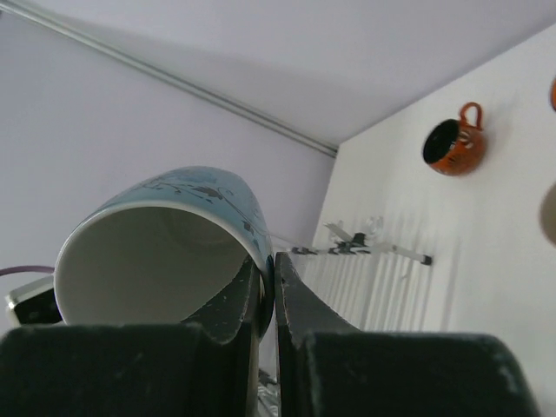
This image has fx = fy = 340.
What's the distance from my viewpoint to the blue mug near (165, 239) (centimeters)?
18.2 centimeters
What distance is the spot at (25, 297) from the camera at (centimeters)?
30.1 centimeters
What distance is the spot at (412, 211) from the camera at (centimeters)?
60.3 centimeters
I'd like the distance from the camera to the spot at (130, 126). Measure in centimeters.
87.5 centimeters
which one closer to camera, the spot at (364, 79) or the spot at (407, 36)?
The spot at (407, 36)
